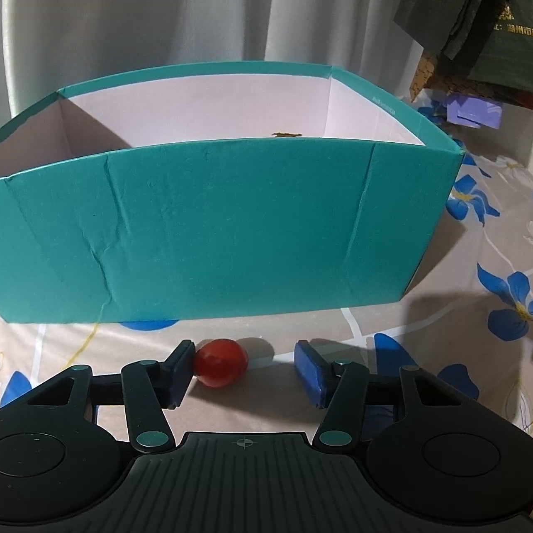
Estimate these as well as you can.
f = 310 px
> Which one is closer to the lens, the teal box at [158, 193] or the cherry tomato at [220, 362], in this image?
The teal box.
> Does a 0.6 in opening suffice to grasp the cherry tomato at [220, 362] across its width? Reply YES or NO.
NO.
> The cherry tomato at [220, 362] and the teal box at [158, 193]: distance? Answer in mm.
78 mm.
